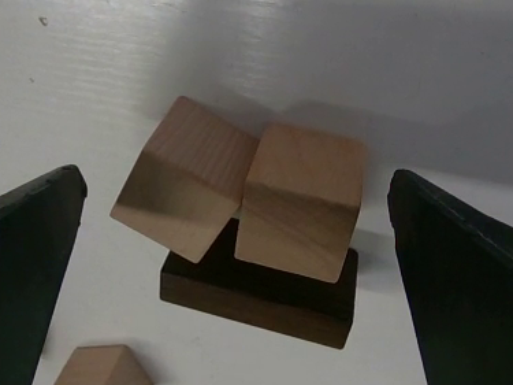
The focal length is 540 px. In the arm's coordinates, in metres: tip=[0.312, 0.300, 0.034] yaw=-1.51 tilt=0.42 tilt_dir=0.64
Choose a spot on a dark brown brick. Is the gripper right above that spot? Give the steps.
Dark brown brick: pixel (263, 295)
Going straight down, the gripper lands at: (234, 181)
Offset right in the picture ≈ 0.010 m
Offset up in the picture ≈ -0.037 m
Picture right, in the arm's axes = (cos(yaw), sin(yaw)) = (cos(-1.51), sin(-1.51)) = (0.061, -0.998)
Picture up, in the arm's axes = (-sin(yaw), cos(yaw)) = (0.998, 0.061)
Move = offset right × picture right + offset up × picture up = 0.010 × (0.061, -0.998) + (-0.037) × (0.998, 0.061) = (-0.036, -0.012) m
Goal = tip + move = (0.312, 0.300) + (-0.036, -0.012) = (0.276, 0.288) m
Distance to move = √((-0.036)² + (-0.012)²) = 0.038 m
Lined up (within 0.02 m)? 0.038 ≥ 0.02, so no
